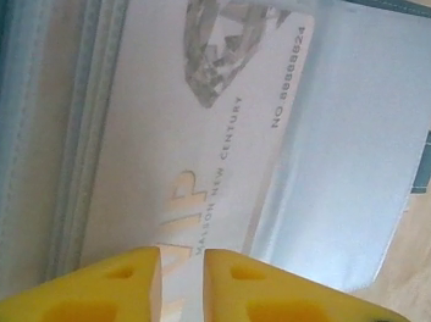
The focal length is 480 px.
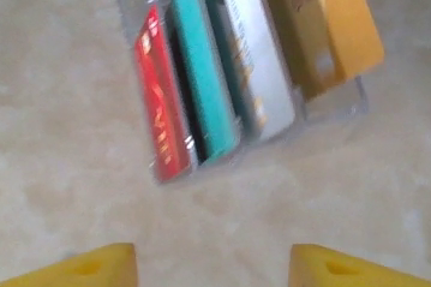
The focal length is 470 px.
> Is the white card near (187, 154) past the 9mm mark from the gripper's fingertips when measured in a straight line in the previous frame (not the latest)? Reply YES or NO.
YES
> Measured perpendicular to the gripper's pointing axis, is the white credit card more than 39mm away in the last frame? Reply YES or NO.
NO
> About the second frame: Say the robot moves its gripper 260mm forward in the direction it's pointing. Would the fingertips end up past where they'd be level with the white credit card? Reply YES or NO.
YES
